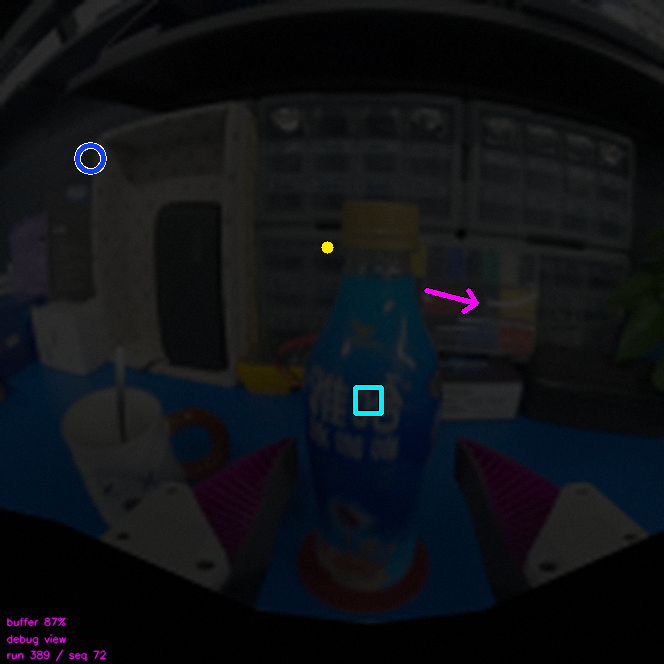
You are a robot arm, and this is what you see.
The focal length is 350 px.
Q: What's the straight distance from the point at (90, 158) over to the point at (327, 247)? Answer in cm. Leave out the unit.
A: 67.3
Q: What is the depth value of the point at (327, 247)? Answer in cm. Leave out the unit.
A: 45.9
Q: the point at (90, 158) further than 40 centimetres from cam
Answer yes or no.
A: yes
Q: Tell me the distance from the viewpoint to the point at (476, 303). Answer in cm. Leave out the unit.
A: 39.0
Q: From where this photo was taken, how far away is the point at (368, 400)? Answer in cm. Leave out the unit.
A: 12.4
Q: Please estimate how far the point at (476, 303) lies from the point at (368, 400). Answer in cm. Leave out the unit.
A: 31.5
